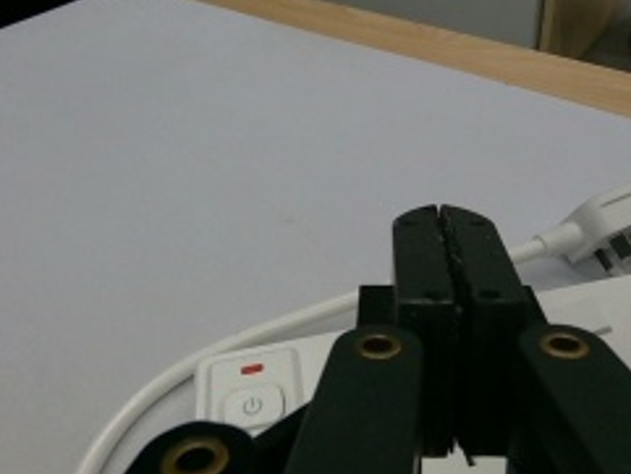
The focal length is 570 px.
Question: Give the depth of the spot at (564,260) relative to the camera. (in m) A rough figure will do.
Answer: about 0.23 m

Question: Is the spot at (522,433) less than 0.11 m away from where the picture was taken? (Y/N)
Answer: Y

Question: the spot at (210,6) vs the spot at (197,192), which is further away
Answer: the spot at (210,6)

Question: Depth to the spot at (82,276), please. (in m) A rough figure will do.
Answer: about 0.27 m

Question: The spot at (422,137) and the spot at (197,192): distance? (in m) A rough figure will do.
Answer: about 0.13 m

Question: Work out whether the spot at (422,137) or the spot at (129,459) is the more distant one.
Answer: the spot at (422,137)

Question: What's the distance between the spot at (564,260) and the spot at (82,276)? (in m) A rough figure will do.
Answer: about 0.21 m

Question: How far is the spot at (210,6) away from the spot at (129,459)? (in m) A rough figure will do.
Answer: about 0.41 m

